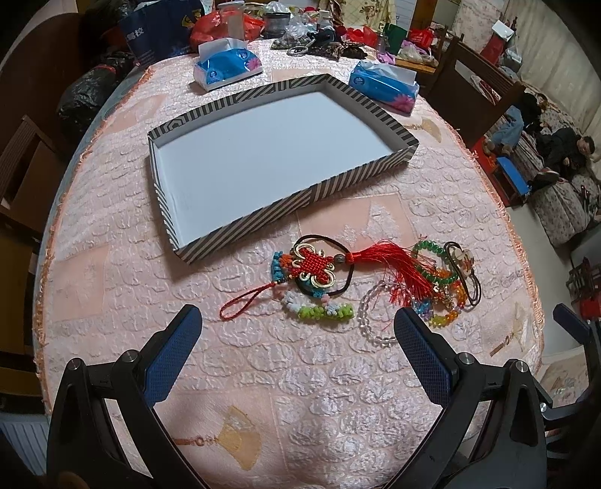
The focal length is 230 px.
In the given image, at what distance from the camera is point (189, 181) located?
0.266 m

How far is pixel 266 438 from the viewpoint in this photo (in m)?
0.157

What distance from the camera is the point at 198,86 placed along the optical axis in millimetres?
387

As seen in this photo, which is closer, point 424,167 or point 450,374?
point 450,374

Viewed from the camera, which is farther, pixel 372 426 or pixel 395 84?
pixel 395 84

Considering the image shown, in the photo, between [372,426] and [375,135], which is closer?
[372,426]

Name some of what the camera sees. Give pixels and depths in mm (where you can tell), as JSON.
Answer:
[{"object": "red knot tassel", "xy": [319, 263], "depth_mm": 216}, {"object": "clear bead bracelet", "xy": [370, 320]}, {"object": "striped shallow box", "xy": [360, 177], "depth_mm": 262}, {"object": "green-white bead bracelet", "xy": [322, 310]}]

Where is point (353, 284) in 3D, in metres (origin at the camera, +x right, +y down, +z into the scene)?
(0.056, 0.038, 0.223)

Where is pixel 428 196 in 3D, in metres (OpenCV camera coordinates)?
(0.178, -0.068, 0.274)

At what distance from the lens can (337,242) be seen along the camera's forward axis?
0.781 ft

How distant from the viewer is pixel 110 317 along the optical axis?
193 millimetres

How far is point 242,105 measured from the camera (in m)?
0.320

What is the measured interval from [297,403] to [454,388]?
0.160 m

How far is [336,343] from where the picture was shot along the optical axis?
19.8 cm

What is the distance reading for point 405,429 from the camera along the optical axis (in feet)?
0.520

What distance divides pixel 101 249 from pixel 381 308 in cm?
34.9

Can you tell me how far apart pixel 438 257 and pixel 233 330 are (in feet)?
0.783

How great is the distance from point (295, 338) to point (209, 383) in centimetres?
9.5
